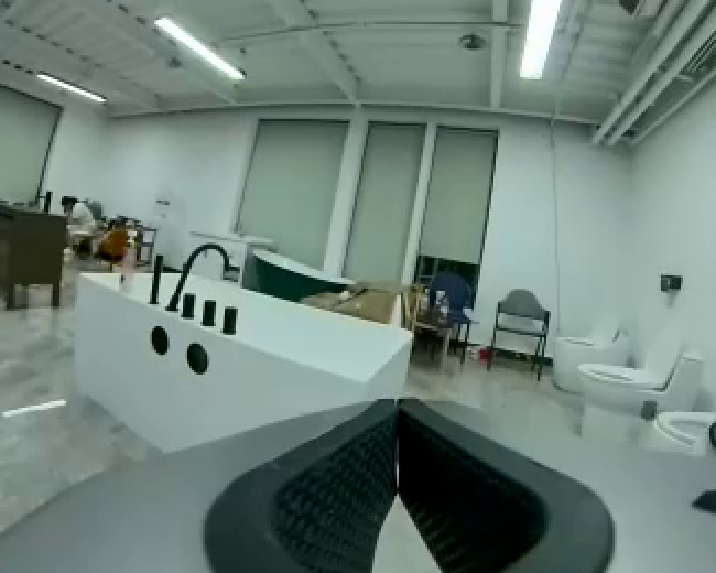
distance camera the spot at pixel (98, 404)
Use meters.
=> 1.356 m
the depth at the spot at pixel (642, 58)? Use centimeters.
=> 169.0 cm
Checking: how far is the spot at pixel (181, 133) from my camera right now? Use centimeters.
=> 490.1 cm
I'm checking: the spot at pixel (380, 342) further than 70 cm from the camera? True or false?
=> true
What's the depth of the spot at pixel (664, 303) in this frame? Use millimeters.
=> 2108 mm
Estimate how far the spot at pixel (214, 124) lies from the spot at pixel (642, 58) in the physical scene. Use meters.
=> 5.490 m
